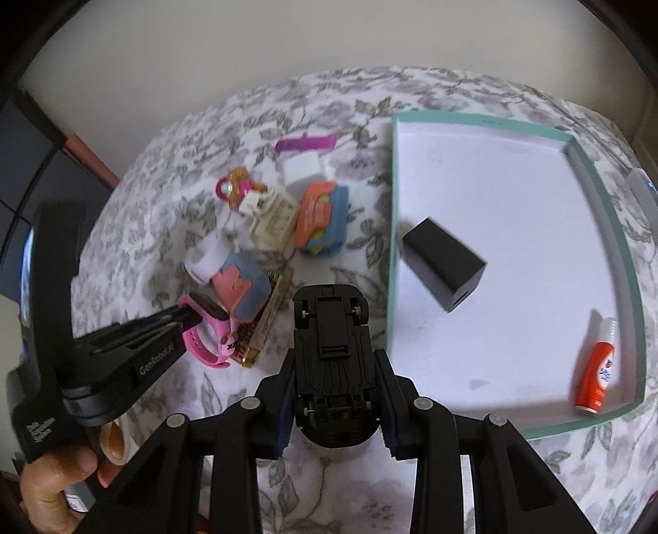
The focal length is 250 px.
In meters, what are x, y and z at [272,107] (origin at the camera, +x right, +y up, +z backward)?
(-0.110, 0.326, -0.356)

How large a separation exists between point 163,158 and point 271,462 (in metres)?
0.631

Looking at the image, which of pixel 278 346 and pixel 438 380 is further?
pixel 278 346

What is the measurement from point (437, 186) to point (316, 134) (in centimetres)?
17.5

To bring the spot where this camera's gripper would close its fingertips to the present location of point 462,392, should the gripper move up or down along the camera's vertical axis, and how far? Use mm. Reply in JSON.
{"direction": "down", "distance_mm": 32}

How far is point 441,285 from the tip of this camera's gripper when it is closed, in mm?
74

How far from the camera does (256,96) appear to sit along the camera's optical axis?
40.5cm

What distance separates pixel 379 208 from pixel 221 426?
0.203m

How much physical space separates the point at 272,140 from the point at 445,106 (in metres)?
0.242

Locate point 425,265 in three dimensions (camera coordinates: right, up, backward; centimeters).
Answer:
(5.5, 1.5, -14.5)

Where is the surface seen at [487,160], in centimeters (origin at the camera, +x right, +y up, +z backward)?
(15.6, 13.2, -19.8)

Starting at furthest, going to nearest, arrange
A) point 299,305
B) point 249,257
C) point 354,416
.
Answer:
point 249,257 → point 299,305 → point 354,416

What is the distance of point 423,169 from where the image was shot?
214mm

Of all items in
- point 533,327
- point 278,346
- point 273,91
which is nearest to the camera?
point 533,327

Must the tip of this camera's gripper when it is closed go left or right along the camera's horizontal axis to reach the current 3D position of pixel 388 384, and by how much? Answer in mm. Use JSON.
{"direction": "right", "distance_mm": 19}

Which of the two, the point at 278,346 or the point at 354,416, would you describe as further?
the point at 278,346

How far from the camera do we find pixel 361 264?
0.200 metres

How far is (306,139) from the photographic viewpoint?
0.874 ft

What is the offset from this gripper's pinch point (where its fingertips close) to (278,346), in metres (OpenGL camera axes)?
(-0.045, -0.009, -0.065)

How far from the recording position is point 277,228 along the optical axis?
0.213 meters

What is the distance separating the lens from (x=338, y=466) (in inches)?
5.84

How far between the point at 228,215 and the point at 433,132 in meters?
0.251

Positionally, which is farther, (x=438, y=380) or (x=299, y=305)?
(x=438, y=380)

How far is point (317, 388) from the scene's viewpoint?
0.094m

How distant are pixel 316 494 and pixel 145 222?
1.499 feet

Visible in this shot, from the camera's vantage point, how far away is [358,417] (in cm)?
9.1

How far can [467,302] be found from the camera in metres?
0.163
